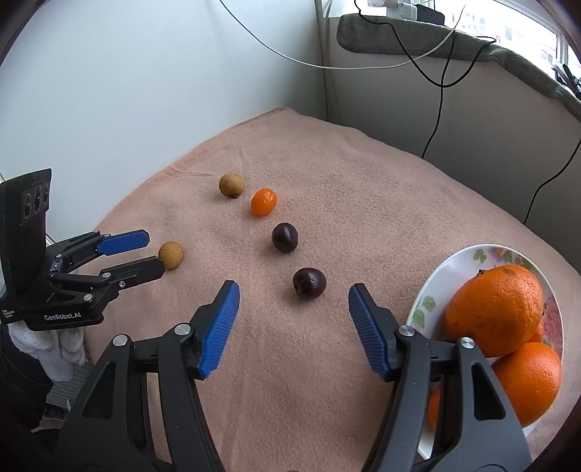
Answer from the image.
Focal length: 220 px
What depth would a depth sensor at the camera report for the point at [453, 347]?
6.2 cm
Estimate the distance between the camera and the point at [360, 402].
11.0 cm
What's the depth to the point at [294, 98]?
41.3 cm
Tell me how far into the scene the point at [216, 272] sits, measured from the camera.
19.0 cm
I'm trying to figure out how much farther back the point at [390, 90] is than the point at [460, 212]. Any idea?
14.0 cm
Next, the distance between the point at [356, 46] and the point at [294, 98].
17.5 cm
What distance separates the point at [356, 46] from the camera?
30.9 cm
